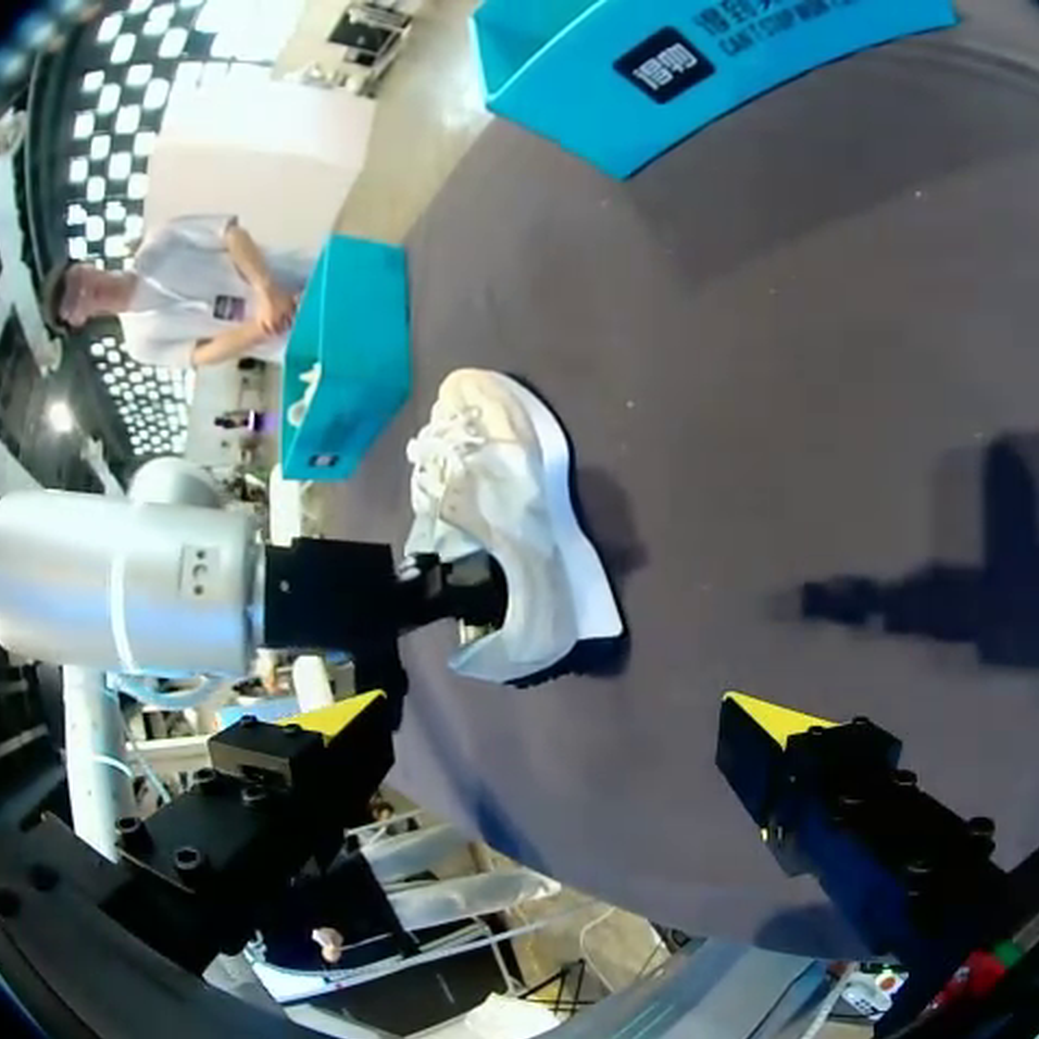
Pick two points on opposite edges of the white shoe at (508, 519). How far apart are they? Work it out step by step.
Real size ≈ 13.0 cm
Edges: (408, 550), (570, 500)
Apparent size = √((570 - 408)² + (550 - 500)²) = 170 px
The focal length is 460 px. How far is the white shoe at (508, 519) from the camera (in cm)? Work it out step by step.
Distance = focal length · real size / apparent size = 460 · 13.0 / 170 = 35.2 cm
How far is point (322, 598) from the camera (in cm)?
22.1
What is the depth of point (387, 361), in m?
0.579
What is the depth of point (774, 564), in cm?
24.5
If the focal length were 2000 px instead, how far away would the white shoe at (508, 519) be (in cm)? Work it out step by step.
Distance = focal length · real size / apparent size = 2000 · 13.0 / 170 = 152.9 cm
